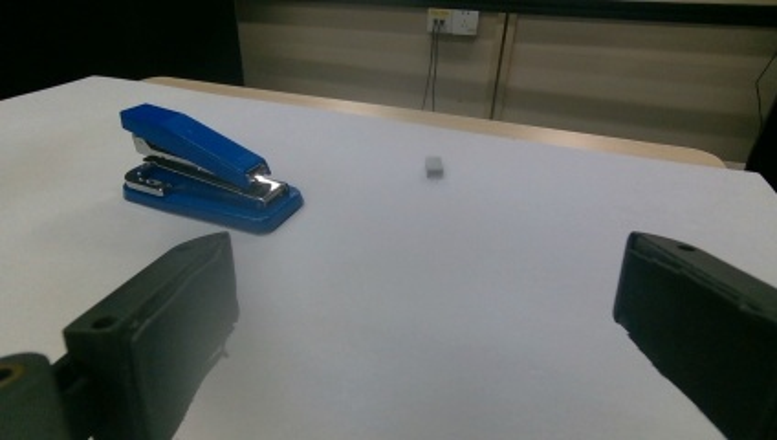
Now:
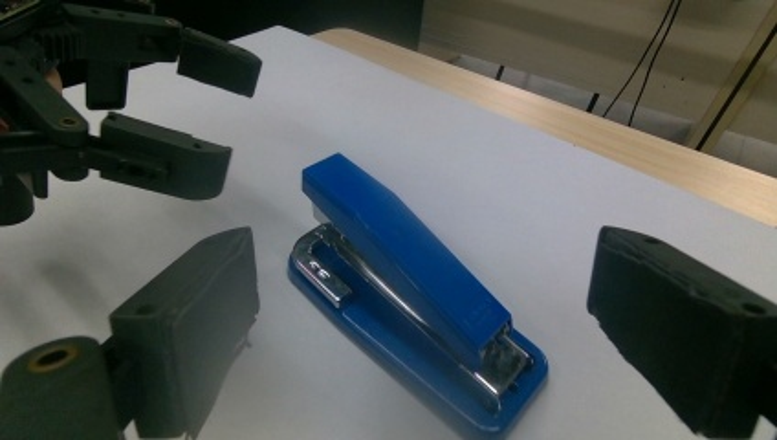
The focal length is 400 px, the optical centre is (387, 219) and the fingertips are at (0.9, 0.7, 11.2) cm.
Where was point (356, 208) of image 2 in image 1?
[159, 121]
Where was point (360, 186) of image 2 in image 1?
[162, 113]
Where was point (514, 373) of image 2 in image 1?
[274, 192]
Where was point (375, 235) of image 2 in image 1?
[172, 132]
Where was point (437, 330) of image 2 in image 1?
[222, 178]
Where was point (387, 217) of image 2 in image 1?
[181, 123]
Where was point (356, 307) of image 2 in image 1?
[178, 194]
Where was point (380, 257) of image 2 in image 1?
[177, 144]
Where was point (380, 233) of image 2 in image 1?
[177, 131]
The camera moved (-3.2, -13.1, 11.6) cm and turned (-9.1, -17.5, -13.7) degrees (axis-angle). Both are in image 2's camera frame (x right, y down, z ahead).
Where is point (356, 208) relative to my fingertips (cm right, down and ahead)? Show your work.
Match in image 1: (159, 121)
Lens distortion: small
Without the rotation = (159, 121) rotated by (9.1, 17.5, 13.7) degrees = (326, 29)
Shift in y = 29 − 208 = -179 px
Pixels from centre = 29 − 219 = -190 px
Depth = (focal length × move down − pixels from centre × move ahead) / shift = (400 × (-13.1) − (-190) × 11.6) / (-179) = (-5240 − (-2204)) / (-179) = -3036 / (-179) = 17.0 cm
Right of the camera = (x − centre x) × depth / focal length = (356 − 387) × 17.0 / 400 = -1.3 cm
Down from the camera = (y − centre y) × depth / focal length = (208 − 219) × 17.0 / 400 = -0.5 cm
From the fingertips = (right, down, depth) − fingertips = (-1.3, -0.5, 17.0) − (0.9, 0.7, 11.2) = (-2.2, -1.2, 5.8) cm
Between the fingers? no
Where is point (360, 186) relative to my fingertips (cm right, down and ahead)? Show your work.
Match in image 1: (162, 113)
Lens distortion: small
Without the rotation = (162, 113) rotated by (9.1, 17.5, 13.7) degrees = (330, 22)
Shift in y = 22 − 186 = -164 px
Pixels from centre = 22 − 219 = -197 px
Depth = (focal length × move down − pixels from centre × move ahead) / shift = (400 × (-13.1) − (-197) × 11.6) / (-164) = (-5240 − (-2285.2)) / (-164) = -2954.8 / (-164) = 18.0 cm
Right of the camera = (x − centre x) × depth / focal length = (360 − 387) × 18.0 / 400 = -1.2 cm
Down from the camera = (y − centre y) × depth / focal length = (186 − 219) × 18.0 / 400 = -1.5 cm
From the fingertips = (right, down, depth) − fingertips = (-1.2, -1.5, 18.0) − (0.9, 0.7, 11.2) = (-2.1, -2.2, 6.8) cm
Between the fingers? no
